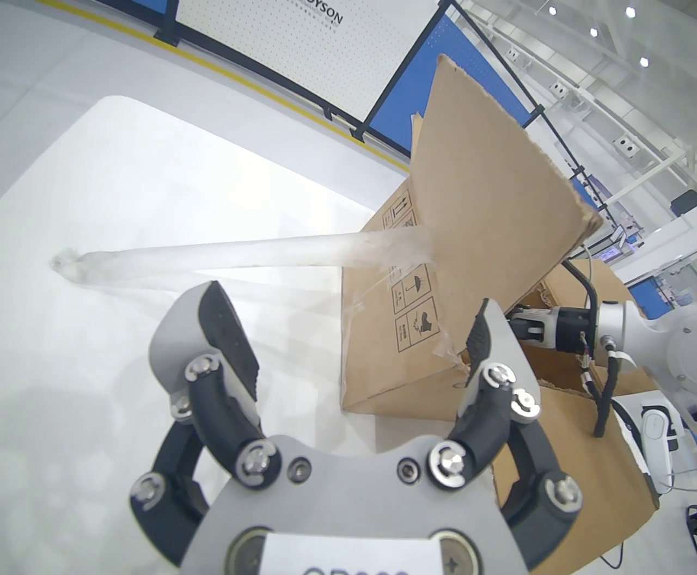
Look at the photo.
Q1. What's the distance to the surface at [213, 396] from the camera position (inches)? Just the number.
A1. 2.8

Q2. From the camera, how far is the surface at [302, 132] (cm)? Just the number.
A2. 181.1

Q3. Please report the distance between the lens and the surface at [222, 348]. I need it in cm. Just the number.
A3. 8.8

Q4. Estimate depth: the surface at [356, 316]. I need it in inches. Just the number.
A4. 12.3

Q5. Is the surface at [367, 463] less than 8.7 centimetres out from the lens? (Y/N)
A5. Y

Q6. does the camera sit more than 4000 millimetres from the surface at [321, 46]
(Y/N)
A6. N

